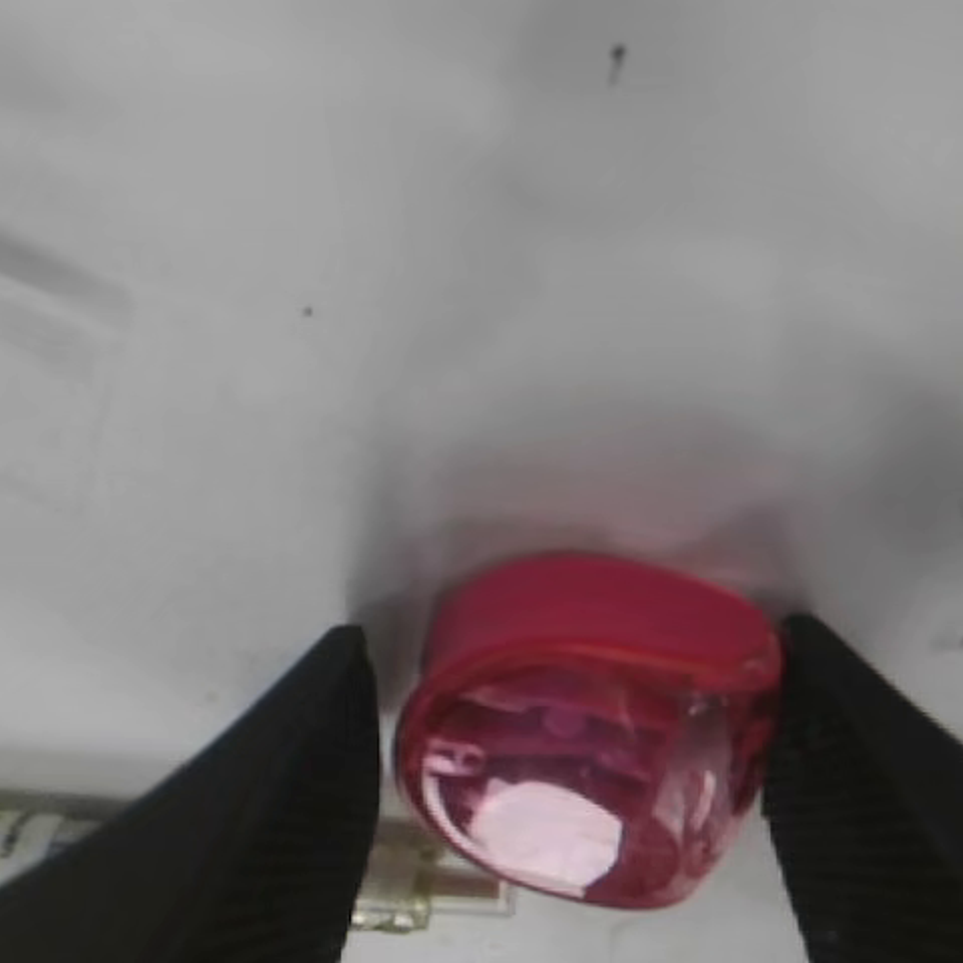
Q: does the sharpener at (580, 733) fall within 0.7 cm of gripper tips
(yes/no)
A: no
